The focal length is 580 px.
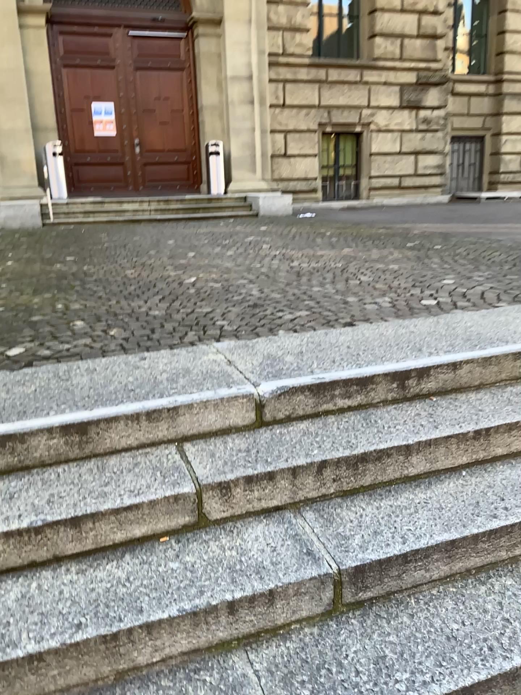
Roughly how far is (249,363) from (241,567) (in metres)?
1.00

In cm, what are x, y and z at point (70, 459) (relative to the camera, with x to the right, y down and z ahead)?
(-64, 40, 196)

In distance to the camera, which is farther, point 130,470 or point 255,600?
point 130,470

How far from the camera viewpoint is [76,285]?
4.38m

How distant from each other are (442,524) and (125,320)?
2153 mm

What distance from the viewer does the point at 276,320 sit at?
3.25 m

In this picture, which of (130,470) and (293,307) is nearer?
(130,470)

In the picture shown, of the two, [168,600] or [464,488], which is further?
[464,488]

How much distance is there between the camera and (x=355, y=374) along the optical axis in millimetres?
2328

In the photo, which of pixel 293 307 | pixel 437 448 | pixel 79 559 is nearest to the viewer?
pixel 79 559

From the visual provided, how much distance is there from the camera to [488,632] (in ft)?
5.19

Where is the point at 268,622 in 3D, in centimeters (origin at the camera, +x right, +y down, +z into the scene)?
(3, 77, 158)

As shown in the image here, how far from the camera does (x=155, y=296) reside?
156 inches

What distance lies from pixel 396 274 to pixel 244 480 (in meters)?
2.91

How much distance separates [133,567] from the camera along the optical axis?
1666 mm

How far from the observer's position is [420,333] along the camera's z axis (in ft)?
9.44

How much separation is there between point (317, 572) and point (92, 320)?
2224 mm

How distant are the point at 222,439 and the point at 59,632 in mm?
831

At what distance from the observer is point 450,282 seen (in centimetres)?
406

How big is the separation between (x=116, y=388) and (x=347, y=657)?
4.12 ft

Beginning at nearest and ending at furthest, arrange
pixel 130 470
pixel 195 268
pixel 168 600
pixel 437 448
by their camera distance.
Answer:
pixel 168 600
pixel 130 470
pixel 437 448
pixel 195 268

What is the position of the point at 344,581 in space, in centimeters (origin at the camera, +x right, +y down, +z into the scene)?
(25, 70, 167)

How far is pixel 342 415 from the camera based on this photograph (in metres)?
2.24
